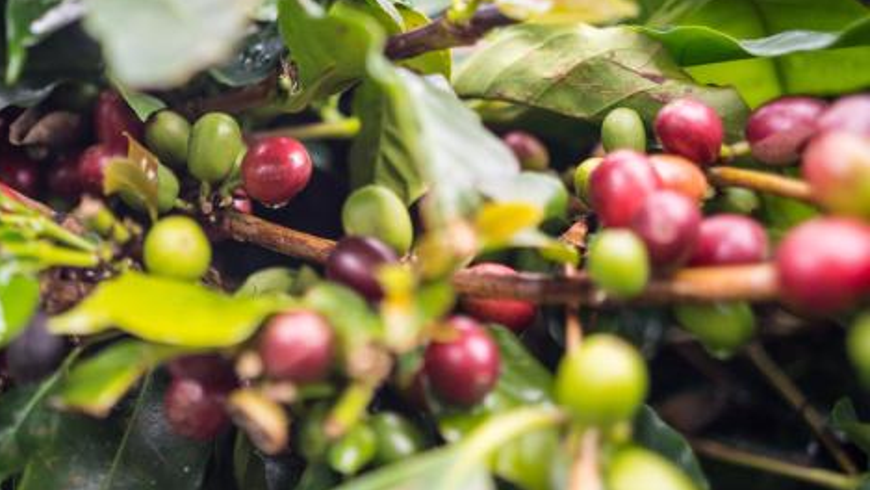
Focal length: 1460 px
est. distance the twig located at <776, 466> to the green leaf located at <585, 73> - 82 mm
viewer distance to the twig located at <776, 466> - 273 mm
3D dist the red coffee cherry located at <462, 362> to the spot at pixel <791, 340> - 125 mm
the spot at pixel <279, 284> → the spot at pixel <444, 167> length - 43 mm
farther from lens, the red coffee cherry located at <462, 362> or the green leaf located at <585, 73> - the green leaf
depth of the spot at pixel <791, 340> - 318 mm
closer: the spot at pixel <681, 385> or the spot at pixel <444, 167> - the spot at pixel <444, 167>
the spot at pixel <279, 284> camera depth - 254 mm
